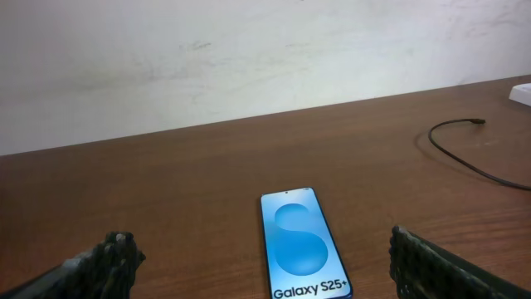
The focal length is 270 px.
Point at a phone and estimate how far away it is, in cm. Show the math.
Pixel: (307, 272)
Opposite edges: (265, 249), (334, 242)
Size in pixels = √((334 - 265)² + (249 - 242)²) = 69 px
Real size ≈ 7.5 cm
Distance = focal length × real size / size in pixels = 270 × 7.5 / 69 = 29.3 cm
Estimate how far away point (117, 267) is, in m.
0.084
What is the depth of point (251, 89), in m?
0.606
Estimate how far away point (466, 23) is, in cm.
58.2
